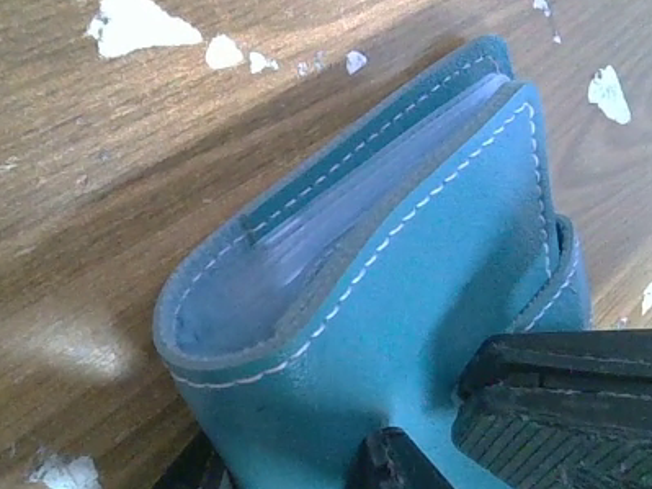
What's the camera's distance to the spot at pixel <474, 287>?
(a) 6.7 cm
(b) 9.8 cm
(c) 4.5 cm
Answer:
b
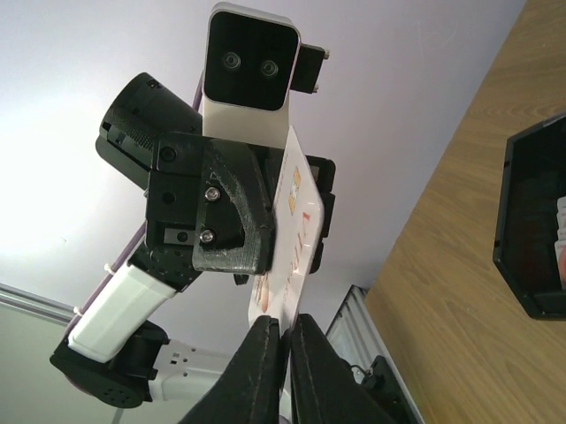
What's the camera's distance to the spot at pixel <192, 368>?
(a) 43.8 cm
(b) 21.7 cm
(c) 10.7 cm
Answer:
a
